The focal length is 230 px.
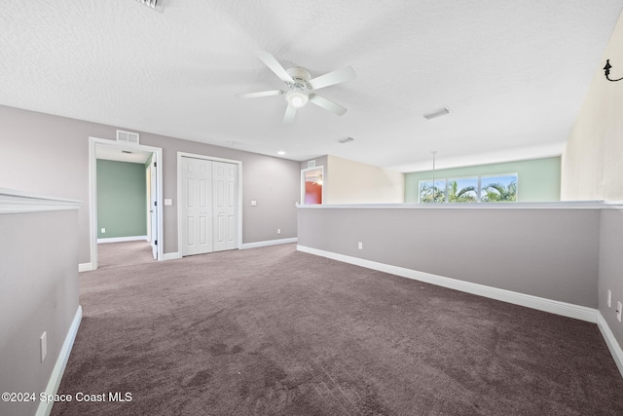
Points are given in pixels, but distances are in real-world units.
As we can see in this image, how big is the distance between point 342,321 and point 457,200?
7929mm

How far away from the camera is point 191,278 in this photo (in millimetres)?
3281

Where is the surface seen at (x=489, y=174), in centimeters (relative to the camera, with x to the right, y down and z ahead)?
(571, -106, 724)

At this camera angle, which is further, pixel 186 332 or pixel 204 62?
pixel 204 62

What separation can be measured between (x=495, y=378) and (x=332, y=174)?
17.6ft

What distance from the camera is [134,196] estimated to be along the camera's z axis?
693cm

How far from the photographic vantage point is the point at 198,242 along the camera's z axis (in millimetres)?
4984

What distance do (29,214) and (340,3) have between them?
2231 mm

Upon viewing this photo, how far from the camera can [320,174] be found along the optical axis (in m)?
7.14

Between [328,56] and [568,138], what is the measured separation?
5.49 metres

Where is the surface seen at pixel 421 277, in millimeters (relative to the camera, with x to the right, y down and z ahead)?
(1528, 964, 3143)

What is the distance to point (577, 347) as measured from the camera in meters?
1.63

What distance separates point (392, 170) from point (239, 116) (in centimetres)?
660

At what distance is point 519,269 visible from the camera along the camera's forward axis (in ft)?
7.82

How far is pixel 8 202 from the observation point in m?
0.80

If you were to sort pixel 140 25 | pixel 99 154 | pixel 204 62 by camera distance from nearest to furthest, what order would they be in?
pixel 140 25 → pixel 204 62 → pixel 99 154

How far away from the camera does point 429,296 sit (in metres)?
2.58

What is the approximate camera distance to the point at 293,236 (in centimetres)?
673

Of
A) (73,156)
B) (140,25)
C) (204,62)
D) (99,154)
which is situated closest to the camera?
(140,25)

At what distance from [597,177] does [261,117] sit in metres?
4.28

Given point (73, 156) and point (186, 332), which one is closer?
point (186, 332)

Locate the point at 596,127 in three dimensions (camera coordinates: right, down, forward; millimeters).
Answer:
(3148, -893, 2490)

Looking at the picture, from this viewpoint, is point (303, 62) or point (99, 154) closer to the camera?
point (303, 62)
